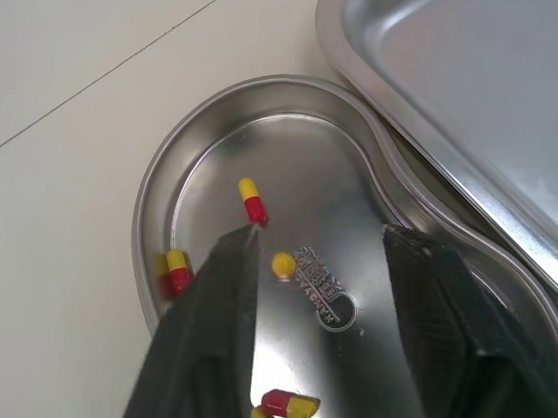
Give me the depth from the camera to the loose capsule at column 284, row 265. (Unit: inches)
6.2
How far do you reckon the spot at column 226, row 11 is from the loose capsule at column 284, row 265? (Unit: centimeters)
15.6
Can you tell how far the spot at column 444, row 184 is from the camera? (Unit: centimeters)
13.8
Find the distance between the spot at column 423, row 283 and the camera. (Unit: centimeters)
7.3
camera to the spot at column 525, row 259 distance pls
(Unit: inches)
4.8
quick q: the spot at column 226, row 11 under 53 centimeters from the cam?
Yes
